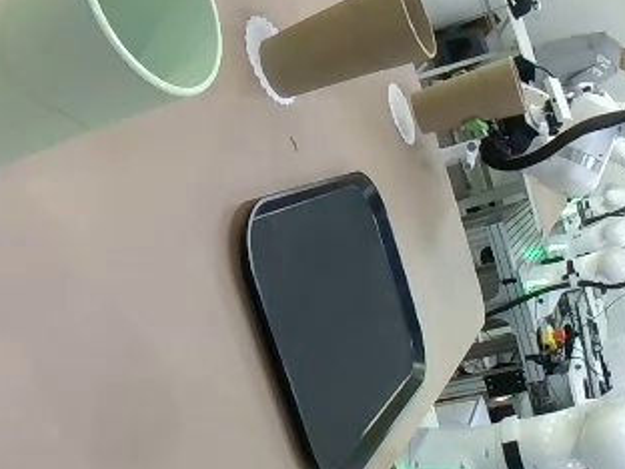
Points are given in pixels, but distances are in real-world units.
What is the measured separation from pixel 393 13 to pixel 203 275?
0.292 meters

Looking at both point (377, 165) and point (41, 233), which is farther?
point (377, 165)

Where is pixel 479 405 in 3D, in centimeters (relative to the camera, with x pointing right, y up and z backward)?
(63.2, -64.1, -264.1)

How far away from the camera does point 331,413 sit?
64.5 cm

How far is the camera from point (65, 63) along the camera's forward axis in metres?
0.253

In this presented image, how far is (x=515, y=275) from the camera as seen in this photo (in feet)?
8.628

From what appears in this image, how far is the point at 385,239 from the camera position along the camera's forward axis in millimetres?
866

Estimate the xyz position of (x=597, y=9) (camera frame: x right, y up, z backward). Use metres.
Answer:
(2.157, 1.780, -5.129)

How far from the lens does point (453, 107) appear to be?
109.0 centimetres

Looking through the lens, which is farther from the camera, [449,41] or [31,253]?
[449,41]

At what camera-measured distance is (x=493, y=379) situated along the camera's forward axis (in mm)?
2778

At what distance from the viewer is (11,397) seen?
349mm

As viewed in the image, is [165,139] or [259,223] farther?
[259,223]

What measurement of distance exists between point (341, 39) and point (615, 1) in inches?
204.61

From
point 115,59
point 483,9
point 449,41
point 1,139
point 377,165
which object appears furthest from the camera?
point 449,41

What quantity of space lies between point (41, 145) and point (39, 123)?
23 mm

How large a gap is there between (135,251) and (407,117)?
710mm

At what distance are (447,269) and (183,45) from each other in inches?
32.93

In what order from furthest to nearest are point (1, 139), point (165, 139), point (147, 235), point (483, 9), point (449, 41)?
point (449, 41), point (483, 9), point (165, 139), point (147, 235), point (1, 139)

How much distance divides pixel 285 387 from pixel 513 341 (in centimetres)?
240.8

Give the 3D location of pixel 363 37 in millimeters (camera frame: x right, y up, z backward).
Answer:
(45, 181, -648)

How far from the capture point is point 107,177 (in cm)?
46.4

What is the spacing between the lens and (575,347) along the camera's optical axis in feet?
9.148
